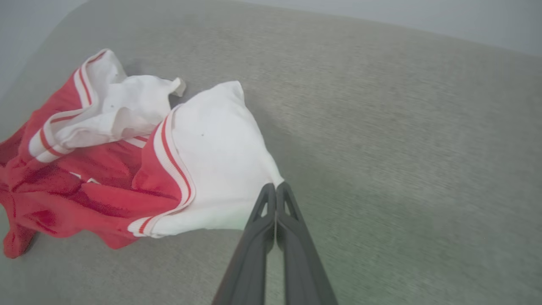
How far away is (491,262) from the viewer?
13.5 centimetres

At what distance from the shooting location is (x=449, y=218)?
0.485ft

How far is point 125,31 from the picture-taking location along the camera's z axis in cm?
31.0

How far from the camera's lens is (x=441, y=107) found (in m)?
0.181

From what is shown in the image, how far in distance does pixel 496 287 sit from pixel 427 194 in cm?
7.2

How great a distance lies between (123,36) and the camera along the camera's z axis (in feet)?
0.998

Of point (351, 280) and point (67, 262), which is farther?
point (67, 262)

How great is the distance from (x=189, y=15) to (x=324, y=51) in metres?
0.211

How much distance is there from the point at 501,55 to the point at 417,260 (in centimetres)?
22.4

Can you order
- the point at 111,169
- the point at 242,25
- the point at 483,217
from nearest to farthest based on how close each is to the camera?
the point at 483,217 → the point at 111,169 → the point at 242,25

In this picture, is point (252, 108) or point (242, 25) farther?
point (242, 25)

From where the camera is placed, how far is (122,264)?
0.194 m

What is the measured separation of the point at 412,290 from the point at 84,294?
0.288m

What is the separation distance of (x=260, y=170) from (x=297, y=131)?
7.9 centimetres

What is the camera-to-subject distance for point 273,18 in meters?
0.269

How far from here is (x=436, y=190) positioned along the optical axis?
0.155m

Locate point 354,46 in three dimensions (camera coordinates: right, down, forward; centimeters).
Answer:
(9.1, -11.4, 22.6)

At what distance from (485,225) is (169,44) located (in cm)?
37.3

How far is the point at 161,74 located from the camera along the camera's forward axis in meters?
0.253

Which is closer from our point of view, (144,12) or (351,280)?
(351,280)

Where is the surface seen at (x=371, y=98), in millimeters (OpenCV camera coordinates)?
(93, -48, 194)

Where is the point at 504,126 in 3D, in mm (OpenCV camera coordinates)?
(196, -20, 167)

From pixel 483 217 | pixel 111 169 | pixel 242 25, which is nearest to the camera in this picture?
pixel 483 217
